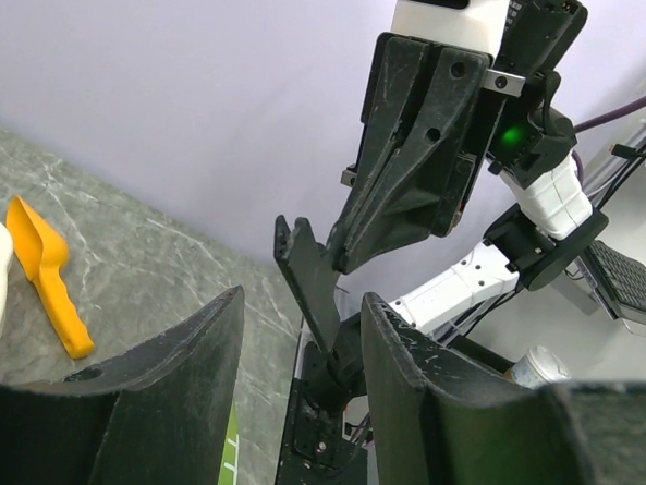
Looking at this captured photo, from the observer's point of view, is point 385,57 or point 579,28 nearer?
point 385,57

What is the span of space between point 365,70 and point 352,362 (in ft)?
1.435

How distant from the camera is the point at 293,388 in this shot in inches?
23.64

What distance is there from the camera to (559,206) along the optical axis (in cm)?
45.3

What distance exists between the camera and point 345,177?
27.7cm

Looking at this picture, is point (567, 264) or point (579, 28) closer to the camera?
point (579, 28)

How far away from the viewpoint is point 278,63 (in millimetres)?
665

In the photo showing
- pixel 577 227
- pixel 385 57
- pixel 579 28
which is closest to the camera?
pixel 385 57

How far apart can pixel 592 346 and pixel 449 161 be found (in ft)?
3.017

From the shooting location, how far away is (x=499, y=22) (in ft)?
0.700

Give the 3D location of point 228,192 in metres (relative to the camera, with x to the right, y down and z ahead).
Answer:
(-0.172, -0.091, 0.775)

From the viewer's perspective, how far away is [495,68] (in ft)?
0.887

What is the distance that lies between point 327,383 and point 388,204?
410 mm

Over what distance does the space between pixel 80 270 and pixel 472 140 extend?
20.72 inches

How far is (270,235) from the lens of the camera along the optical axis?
81.3 centimetres

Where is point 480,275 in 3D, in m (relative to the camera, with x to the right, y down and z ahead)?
(0.194, 0.040, 0.524)

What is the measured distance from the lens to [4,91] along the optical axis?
707 millimetres

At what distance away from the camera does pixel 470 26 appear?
0.209m

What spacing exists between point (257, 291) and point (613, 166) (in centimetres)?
60.2

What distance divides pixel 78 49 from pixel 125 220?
279 mm

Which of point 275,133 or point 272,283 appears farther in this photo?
point 272,283

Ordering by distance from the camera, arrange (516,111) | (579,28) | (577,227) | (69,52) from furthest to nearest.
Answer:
1. (69,52)
2. (577,227)
3. (516,111)
4. (579,28)

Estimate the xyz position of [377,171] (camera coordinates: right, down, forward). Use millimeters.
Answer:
(27, -35, 213)
